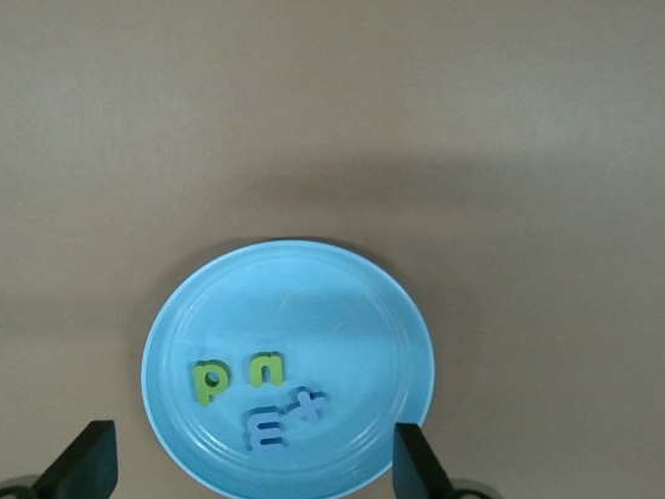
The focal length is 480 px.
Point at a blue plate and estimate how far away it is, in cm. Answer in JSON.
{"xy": [287, 362], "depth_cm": 34.5}
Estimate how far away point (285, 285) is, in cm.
33.0
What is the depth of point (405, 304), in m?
0.315
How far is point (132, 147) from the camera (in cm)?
30.8
